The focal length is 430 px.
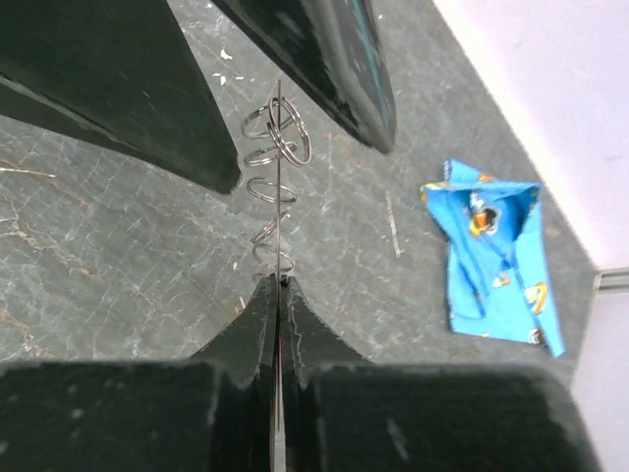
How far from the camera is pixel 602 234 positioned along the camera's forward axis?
70.8cm

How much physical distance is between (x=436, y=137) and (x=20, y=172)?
43.7 centimetres

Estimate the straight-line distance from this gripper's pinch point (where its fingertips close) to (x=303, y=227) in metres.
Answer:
0.230

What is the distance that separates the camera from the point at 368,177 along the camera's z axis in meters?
0.439

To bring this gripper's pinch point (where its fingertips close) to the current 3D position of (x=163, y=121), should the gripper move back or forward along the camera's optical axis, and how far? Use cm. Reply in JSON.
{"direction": "back", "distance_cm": 3.8}

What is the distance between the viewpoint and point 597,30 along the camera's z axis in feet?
1.782

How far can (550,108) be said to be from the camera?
627 mm

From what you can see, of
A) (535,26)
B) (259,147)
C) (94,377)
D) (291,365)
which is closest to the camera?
(94,377)

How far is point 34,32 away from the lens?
0.086m

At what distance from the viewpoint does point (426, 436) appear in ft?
0.103

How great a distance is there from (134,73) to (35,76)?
0.96 inches

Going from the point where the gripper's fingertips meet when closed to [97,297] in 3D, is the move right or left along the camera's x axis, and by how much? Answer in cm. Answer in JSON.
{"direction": "left", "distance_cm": 12.9}

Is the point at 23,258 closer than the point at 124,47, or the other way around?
the point at 124,47

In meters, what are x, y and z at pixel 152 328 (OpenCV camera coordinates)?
(-0.111, 0.064, 0.284)

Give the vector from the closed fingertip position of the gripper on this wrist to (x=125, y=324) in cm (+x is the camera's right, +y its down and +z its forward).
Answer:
(-11.4, 4.1, 12.5)

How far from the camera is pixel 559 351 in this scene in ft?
1.897

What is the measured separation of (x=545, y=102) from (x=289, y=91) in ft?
1.385

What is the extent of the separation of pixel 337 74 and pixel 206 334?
0.863 feet

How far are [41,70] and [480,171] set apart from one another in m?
0.557

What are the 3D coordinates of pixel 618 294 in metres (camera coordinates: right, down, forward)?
(0.491, 0.095, 0.719)

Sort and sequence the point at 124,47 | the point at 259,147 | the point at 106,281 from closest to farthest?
the point at 124,47, the point at 106,281, the point at 259,147

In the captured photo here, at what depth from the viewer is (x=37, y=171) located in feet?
0.850

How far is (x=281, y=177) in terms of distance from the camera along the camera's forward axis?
37.2cm

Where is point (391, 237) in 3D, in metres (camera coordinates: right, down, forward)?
(0.078, 0.002, 0.444)

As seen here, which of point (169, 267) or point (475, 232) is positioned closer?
point (169, 267)

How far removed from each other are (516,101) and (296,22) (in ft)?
2.178
